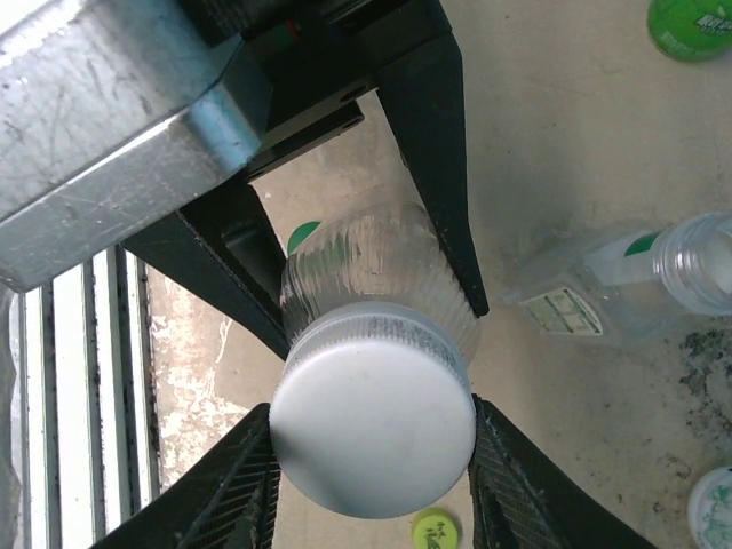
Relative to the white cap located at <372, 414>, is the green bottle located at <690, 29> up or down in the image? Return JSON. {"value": "up"}
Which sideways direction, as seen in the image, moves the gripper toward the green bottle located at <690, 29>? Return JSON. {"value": "right"}
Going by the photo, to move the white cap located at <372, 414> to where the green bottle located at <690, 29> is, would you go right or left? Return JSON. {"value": "right"}
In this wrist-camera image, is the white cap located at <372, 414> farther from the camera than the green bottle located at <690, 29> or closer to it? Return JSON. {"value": "closer"}
